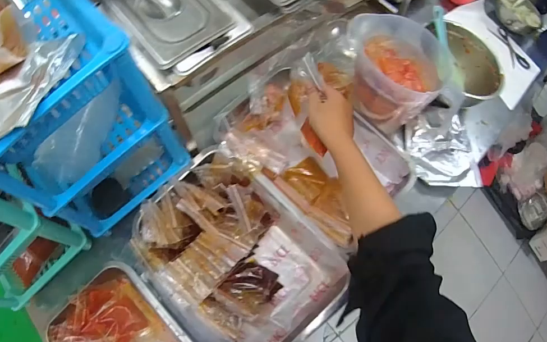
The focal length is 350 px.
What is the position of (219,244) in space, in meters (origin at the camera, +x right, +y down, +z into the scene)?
(-0.076, 0.103, 0.479)

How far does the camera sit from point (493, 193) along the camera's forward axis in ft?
4.568

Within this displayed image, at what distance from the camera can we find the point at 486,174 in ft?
4.440

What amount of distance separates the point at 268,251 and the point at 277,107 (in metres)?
0.246

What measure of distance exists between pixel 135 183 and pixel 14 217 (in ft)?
0.856

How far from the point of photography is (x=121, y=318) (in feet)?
1.527

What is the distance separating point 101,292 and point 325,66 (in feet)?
1.899

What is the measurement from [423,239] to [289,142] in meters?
0.304

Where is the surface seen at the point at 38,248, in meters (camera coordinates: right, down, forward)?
(-0.404, 0.124, 0.483)

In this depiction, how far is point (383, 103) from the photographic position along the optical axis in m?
0.503

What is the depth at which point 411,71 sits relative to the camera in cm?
51.9

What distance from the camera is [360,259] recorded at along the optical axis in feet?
1.193

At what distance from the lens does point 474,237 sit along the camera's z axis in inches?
55.84

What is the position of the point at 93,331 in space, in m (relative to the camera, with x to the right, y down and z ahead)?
(-0.280, 0.248, 0.445)

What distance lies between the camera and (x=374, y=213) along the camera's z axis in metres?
0.386

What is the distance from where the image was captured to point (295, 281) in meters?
0.507
